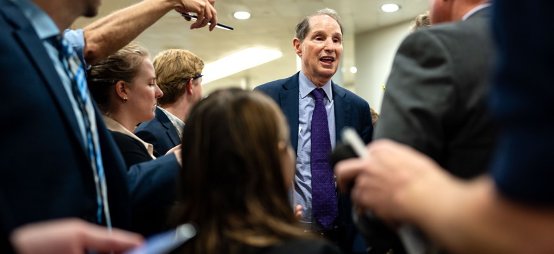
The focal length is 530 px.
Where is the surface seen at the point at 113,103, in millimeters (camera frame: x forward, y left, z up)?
(2246, 695, 100)

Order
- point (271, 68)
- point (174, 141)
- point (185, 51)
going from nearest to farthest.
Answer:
point (174, 141)
point (185, 51)
point (271, 68)

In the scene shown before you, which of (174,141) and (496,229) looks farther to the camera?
(174,141)

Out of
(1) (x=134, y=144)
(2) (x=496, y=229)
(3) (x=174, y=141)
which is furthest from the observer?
(3) (x=174, y=141)

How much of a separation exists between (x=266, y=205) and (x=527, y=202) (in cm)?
67

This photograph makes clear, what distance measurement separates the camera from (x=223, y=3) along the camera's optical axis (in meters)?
7.03

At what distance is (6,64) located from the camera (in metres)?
1.15

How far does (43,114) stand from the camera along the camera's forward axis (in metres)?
1.16

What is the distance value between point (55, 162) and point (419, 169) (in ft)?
2.76

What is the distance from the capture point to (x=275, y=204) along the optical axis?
1097mm

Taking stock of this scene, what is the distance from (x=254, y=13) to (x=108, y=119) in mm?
5650

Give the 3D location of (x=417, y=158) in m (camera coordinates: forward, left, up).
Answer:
(0.67, -0.18, -0.04)

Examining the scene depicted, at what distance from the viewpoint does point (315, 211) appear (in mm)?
2783

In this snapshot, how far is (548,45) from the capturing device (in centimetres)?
48

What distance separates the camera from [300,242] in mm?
1019

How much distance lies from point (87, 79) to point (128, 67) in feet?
0.65

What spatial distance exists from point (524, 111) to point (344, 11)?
712 cm

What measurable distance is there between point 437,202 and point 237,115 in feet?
2.02

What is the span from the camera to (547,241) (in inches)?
18.9

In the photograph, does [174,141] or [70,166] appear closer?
[70,166]

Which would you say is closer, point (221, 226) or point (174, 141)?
point (221, 226)

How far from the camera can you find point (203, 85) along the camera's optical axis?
15.8 meters

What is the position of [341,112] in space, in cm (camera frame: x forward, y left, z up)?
(298, -37, 8)
